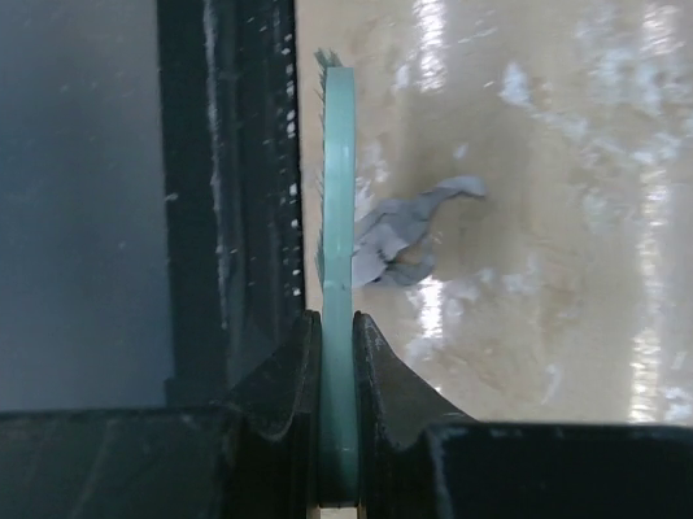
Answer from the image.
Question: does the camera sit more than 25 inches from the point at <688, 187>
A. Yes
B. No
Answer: B.

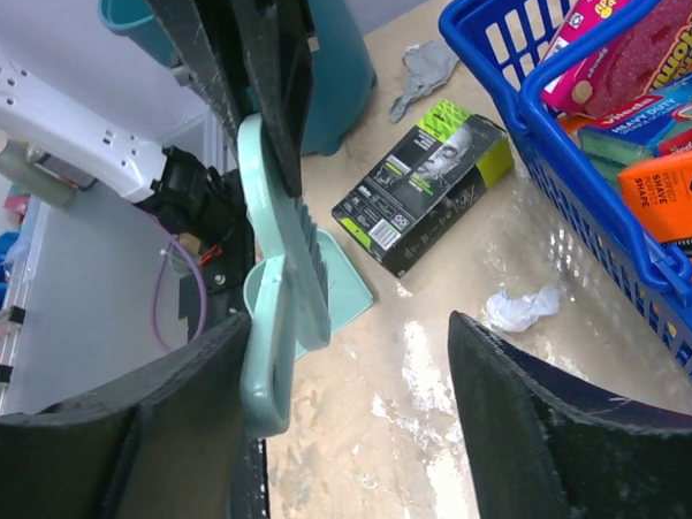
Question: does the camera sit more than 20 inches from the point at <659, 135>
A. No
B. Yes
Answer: A.

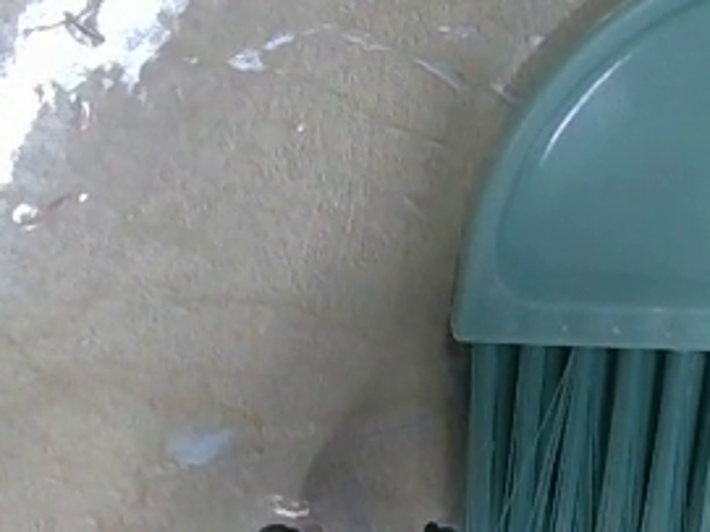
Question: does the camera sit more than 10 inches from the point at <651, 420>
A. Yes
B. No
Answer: B.

